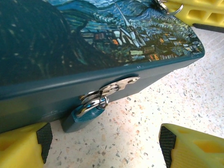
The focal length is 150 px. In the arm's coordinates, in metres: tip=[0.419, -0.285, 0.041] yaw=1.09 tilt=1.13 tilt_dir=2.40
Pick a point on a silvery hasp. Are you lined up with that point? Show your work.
Silvery hasp: pixel (119, 85)
Spot straight below the gripper: (87, 138)
Offset right in the image ~ -0.009 m (as if seen from straight overhead; perspective puts the point's pixel right of the landing spot)
Offset up in the image ~ 0.015 m
Image right, in the arm's axes = (cos(yaw), sin(yaw)) = (cos(1.09), sin(1.09)) = (0.462, 0.887)
Image up, in the arm's axes = (-sin(yaw), cos(yaw)) = (-0.887, 0.462)
Move = offset right * image right + offset up * image up = -0.009 * (0.462, 0.887) + 0.015 * (-0.887, 0.462) = (-0.017, -0.001) m
Goal = tip + move = (0.419, -0.285) + (-0.017, -0.001) = (0.402, -0.286) m
Distance to move = sqrt((-0.017)**2 + (-0.001)**2) = 0.017 m
Lined up (within 0.02 m)? 0.017 < 0.02, so yes
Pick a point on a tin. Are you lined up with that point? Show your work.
Tin: pixel (57, 42)
Spot straight below the gripper: (87, 138)
Offset right in the image ~ -0.043 m
Offset up in the image ~ 0.019 m
Image right, in the arm's axes = (cos(yaw), sin(yaw)) = (cos(1.09), sin(1.09)) = (0.462, 0.887)
Image up, in the arm's axes = (-sin(yaw), cos(yaw)) = (-0.887, 0.462)
Move = offset right * image right + offset up * image up = -0.043 * (0.462, 0.887) + 0.019 * (-0.887, 0.462) = (-0.037, -0.029) m
Goal = tip + move = (0.419, -0.285) + (-0.037, -0.029) = (0.382, -0.314) m
Distance to move = sqrt((-0.037)**2 + (-0.029)**2) = 0.047 m
Lined up (within 0.02 m)? 0.047 >= 0.02, so no
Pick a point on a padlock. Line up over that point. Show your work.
Padlock: pixel (84, 116)
Spot straight below the gripper: (87, 138)
Offset right in the image ~ -0.015 m
Offset up in the image ~ 0.007 m
Image right, in the arm's axes = (cos(yaw), sin(yaw)) = (cos(1.09), sin(1.09)) = (0.462, 0.887)
Image up, in the arm's axes = (-sin(yaw), cos(yaw)) = (-0.887, 0.462)
Move = offset right * image right + offset up * image up = -0.015 * (0.462, 0.887) + 0.007 * (-0.887, 0.462) = (-0.013, -0.010) m
Goal = tip + move = (0.419, -0.285) + (-0.013, -0.010) = (0.406, -0.295) m
Distance to move = sqrt((-0.013)**2 + (-0.010)**2) = 0.016 m
Lined up before moving (within 0.02 m)? 0.016 < 0.02, so yes
